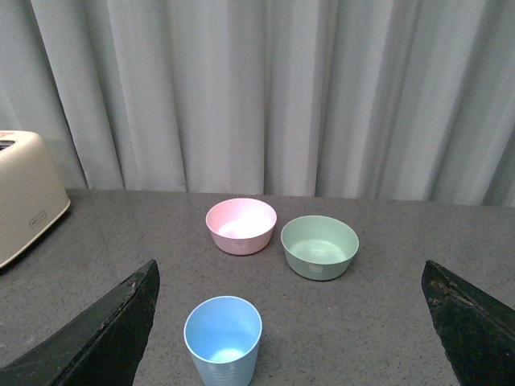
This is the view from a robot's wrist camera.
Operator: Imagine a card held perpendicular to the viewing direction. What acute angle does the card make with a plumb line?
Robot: ~29°
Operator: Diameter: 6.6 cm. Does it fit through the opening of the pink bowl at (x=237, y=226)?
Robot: yes
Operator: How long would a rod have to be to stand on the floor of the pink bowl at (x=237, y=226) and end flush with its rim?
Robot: ~4.4 cm
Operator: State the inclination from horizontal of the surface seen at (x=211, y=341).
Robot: ~77°
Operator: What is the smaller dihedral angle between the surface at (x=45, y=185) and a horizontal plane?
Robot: ~88°
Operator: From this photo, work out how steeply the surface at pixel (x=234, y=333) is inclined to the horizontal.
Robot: ~82°
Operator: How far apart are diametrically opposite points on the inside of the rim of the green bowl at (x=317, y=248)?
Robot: ~11.1 cm
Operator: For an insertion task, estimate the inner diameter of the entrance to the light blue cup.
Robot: ~7.3 cm
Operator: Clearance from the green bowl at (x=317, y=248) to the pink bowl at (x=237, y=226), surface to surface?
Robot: ~1.6 cm
